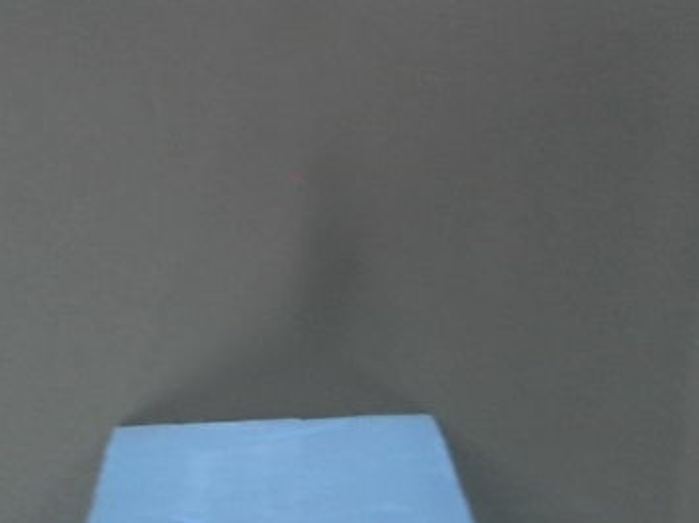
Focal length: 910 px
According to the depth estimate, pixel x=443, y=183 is 6.4 in from the camera.
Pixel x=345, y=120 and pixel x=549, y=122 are 1.4 in apart.
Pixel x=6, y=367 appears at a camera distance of 6.5 in.
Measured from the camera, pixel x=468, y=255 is 6.6 in away.
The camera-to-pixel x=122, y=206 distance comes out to 6.2 in.
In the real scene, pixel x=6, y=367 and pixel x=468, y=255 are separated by 3.5 in, point to point.
